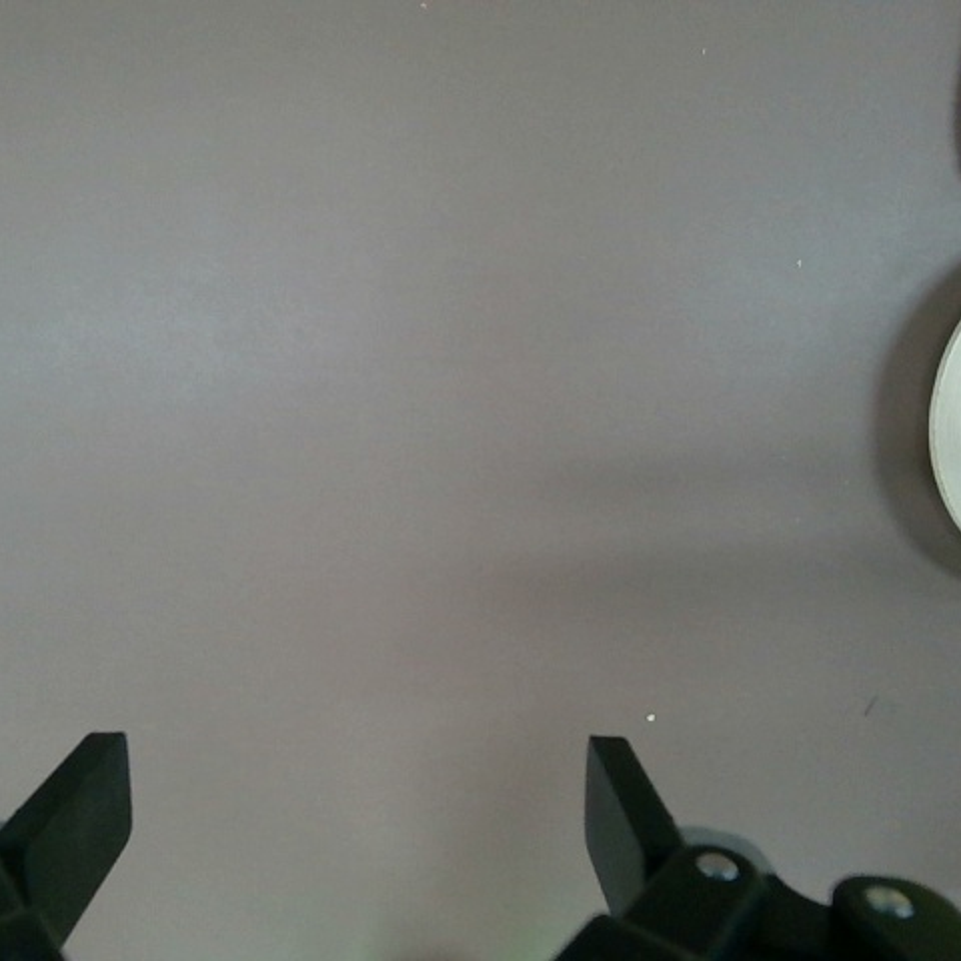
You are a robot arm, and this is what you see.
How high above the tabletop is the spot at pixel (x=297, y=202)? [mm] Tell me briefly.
It's 0 millimeters up.
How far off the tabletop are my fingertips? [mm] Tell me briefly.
The tips are 485 millimeters up.
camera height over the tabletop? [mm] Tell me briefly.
The camera is at 639 millimeters.
